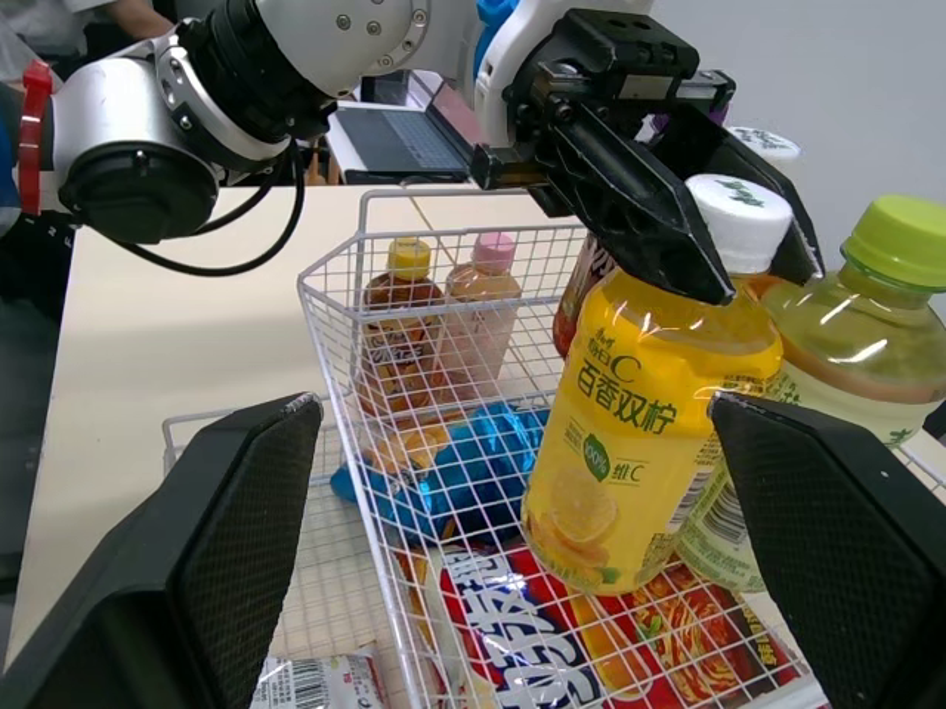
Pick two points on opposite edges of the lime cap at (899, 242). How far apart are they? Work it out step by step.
Physical span ~ 2.4 cm
Endpoints: (890, 278), (913, 197)
Span in pixels = sqrt((913 - 890)**2 + (278 - 197)**2) = 84 px
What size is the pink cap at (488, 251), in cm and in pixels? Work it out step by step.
Physical span ~ 3.0 cm
Endpoints: (473, 251), (515, 251)
Span in pixels = 515 - 473 = 42 px
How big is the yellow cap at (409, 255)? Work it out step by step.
Physical span ~ 2.9 cm
Endpoints: (409, 238), (409, 279)
Span in pixels = 279 - 238 = 41 px
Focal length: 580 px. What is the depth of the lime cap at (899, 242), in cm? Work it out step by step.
Depth = focal length * physical span / span in pixels = 580 * 2.4 / 84 = 16.6 cm
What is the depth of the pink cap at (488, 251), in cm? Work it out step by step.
Depth = focal length * physical span / span in pixels = 580 * 3.0 / 42 = 41.4 cm
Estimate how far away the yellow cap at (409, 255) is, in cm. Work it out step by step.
Depth = focal length * physical span / span in pixels = 580 * 2.9 / 41 = 41.0 cm
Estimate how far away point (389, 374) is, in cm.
43.0
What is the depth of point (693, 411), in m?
0.164
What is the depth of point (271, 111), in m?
0.251
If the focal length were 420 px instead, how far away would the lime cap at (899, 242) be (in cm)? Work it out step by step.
Depth = focal length * physical span / span in pixels = 420 * 2.4 / 84 = 12.0 cm
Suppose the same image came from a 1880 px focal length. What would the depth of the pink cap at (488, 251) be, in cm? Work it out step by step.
Depth = focal length * physical span / span in pixels = 1880 * 3.0 / 42 = 134.3 cm
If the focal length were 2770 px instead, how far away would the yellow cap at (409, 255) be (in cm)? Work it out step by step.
Depth = focal length * physical span / span in pixels = 2770 * 2.9 / 41 = 195.9 cm
